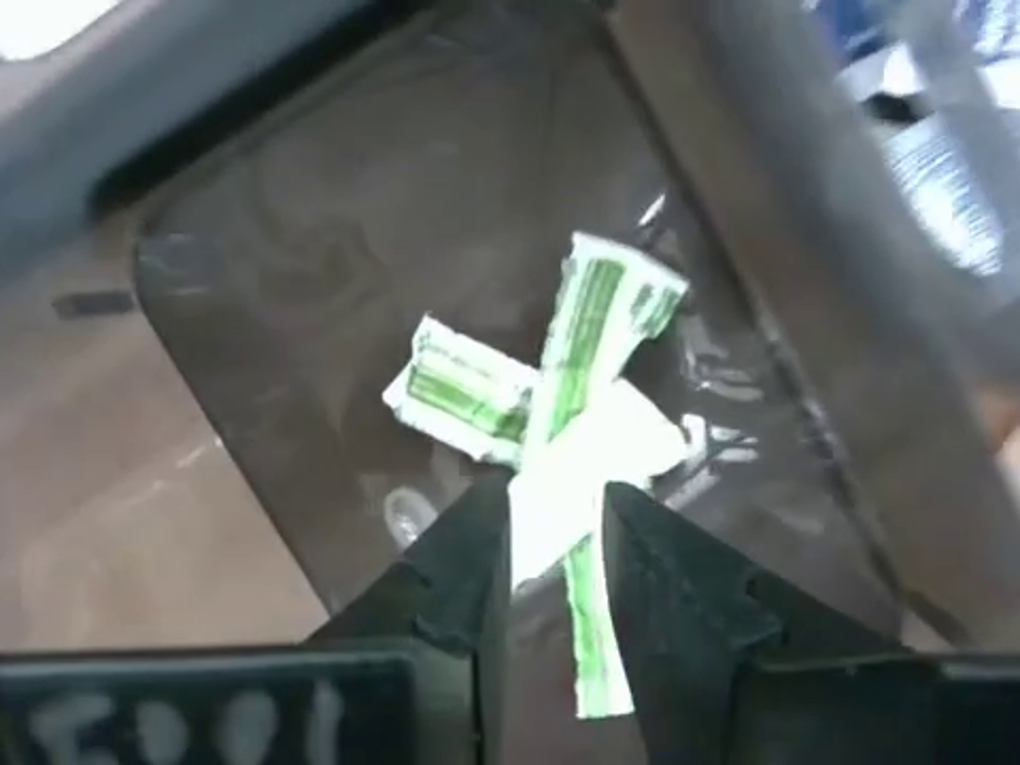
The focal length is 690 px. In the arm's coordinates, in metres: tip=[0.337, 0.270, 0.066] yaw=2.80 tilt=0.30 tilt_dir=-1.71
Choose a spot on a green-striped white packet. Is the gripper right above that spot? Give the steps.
Green-striped white packet: at (598, 338)
Where the gripper would land: (558, 472)
Gap right in the image ≈ 0.007 m
Gap up in the image ≈ 0.028 m
Image right, in the arm's axes = (cos(yaw), sin(yaw)) = (cos(2.80), sin(2.80)) = (-0.942, 0.335)
Image up, in the arm's axes = (-sin(yaw), cos(yaw)) = (-0.335, -0.942)
Move = gap right · image right + gap up · image up = 0.007 · (-0.942, 0.335) + 0.028 · (-0.335, -0.942) = (-0.016, -0.024) m
Target = tip + move = (0.337, 0.270) + (-0.016, -0.024) = (0.321, 0.246) m
Length of the move = √((-0.016)² + (-0.024)²) = 0.029 m
Lined up (within 0.02 m)? 0.029 ≥ 0.02, so no
